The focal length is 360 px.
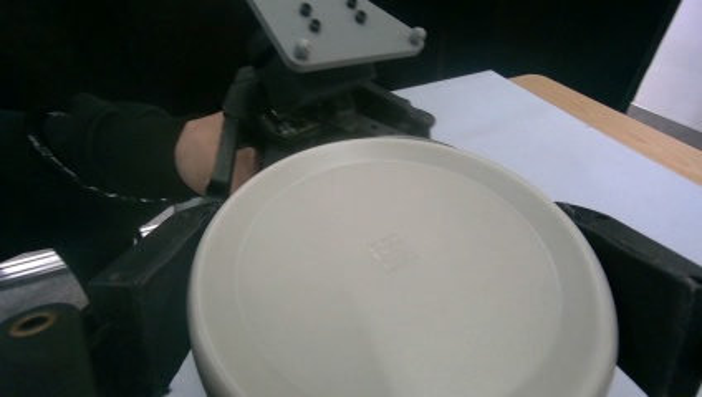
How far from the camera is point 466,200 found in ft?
0.26

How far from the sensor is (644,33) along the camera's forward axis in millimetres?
1317

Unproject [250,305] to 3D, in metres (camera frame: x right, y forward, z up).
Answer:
(-0.017, 0.063, -0.019)

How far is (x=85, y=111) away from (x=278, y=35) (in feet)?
0.61

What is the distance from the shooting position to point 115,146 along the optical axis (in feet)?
0.76

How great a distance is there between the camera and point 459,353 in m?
0.06

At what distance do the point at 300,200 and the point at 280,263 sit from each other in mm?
16

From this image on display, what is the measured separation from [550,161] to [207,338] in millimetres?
429

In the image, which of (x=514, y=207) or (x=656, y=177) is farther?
(x=656, y=177)

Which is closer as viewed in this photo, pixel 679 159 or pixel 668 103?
pixel 679 159

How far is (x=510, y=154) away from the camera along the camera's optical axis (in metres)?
0.41

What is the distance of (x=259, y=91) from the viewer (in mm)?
162

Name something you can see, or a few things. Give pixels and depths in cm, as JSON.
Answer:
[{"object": "round off-white lid", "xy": [398, 273], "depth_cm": 6.7}]

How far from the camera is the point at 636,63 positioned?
1408mm

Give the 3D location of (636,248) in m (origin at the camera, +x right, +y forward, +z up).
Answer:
(0.054, 0.067, -0.010)

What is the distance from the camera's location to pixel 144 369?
2.47 inches

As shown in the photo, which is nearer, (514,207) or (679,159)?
(514,207)

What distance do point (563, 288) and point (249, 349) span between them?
5.6 centimetres
